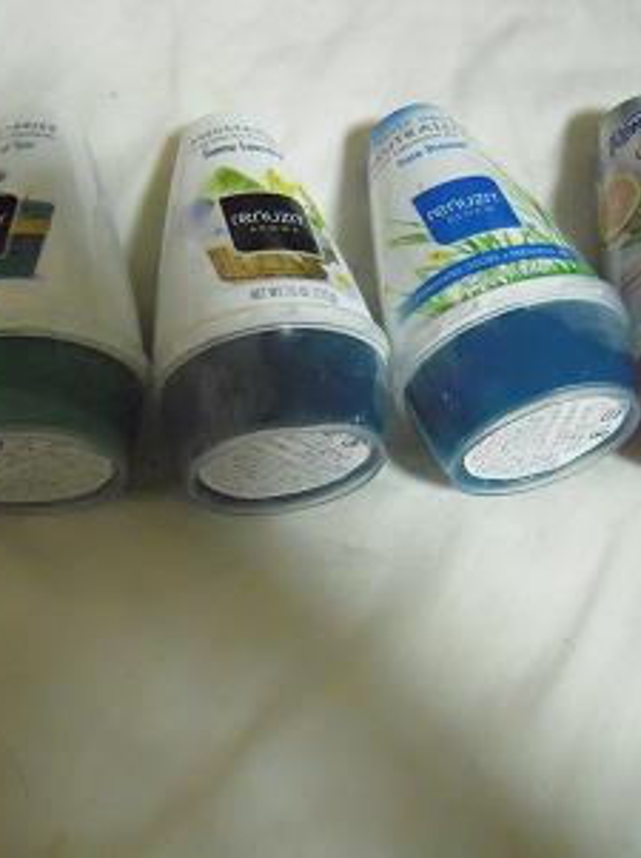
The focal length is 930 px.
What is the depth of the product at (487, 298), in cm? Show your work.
Opposite edges: (433, 104), (495, 492)
Actual size: about 13.5 cm
Size in pixels = sqrt((495 - 433)^2 + (492 - 104)^2) = 393 px
Depth = focal length * actual size / size in pixels = 930 * 13.5 / 393 = 31.9 cm
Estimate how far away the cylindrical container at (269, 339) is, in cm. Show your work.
Opposite edges: (251, 120), (251, 512)
Actual size: about 13.3 cm
Size in pixels = 512 - 120 = 392 px
Depth = focal length * actual size / size in pixels = 930 * 13.3 / 392 = 31.6 cm
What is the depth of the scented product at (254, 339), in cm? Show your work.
Opposite edges: (251, 120), (251, 512)
Actual size: about 13.3 cm
Size in pixels = 512 - 120 = 392 px
Depth = focal length * actual size / size in pixels = 930 * 13.3 / 392 = 31.6 cm
